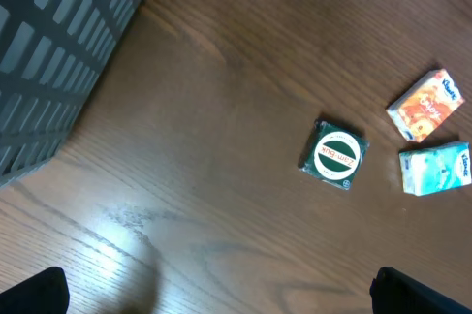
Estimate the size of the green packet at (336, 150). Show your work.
Real span: about 6.2 cm
Endpoints: (323, 180), (345, 131)
Span in pixels = sqrt((345 - 323)^2 + (180 - 131)^2) = 54 px
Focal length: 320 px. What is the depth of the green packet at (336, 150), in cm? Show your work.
Distance from the camera = focal length * real span / span in pixels = 320 * 6.2 / 54 = 36.7 cm
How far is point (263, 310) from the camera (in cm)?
40.7
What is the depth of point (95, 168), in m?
0.37
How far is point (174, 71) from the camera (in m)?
0.36
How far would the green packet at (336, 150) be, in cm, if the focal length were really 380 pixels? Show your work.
Distance from the camera = focal length * real span / span in pixels = 380 * 6.2 / 54 = 43.6 cm
